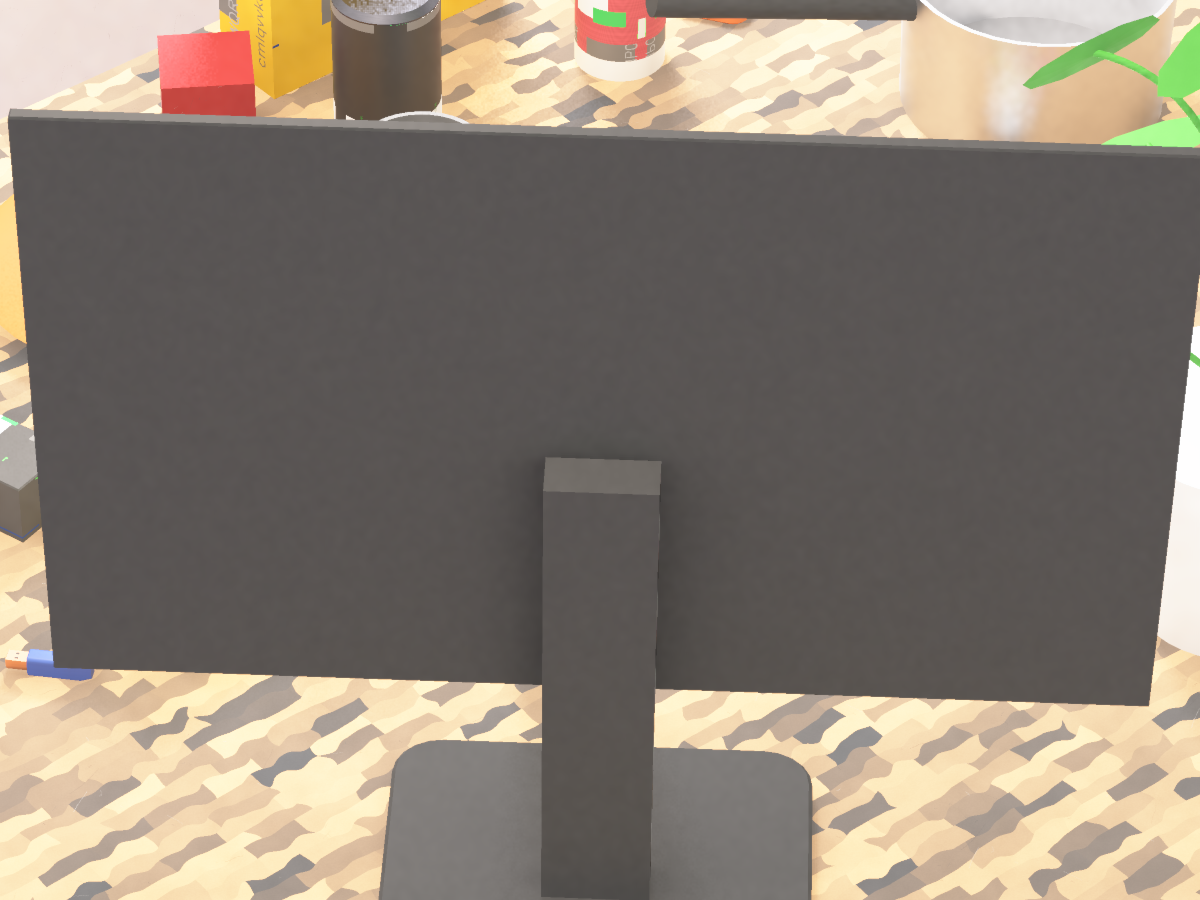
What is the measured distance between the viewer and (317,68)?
2.950 m

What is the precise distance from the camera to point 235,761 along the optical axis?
2478 mm

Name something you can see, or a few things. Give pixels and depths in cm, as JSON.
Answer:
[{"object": "can", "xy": [385, 57], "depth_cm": 281.1}]

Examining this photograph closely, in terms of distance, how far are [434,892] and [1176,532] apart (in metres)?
0.440

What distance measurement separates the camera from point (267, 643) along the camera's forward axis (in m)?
2.322

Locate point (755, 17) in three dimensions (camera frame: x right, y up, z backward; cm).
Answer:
(9.4, 26.1, -284.5)

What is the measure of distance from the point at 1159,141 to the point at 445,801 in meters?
0.532

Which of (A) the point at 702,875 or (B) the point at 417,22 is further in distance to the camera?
(B) the point at 417,22

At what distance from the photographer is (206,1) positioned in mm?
3393

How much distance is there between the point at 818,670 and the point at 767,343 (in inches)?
8.14

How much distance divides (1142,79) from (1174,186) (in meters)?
0.764

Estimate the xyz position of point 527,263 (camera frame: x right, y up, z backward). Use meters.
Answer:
(-0.033, 0.086, -2.165)

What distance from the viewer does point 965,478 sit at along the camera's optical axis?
2237mm

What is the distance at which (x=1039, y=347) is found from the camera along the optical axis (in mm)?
2184

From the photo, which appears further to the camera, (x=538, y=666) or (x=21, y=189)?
(x=538, y=666)

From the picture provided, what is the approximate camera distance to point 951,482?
2.238 metres

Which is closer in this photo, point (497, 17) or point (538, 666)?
point (538, 666)

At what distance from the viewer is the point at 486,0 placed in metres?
3.025
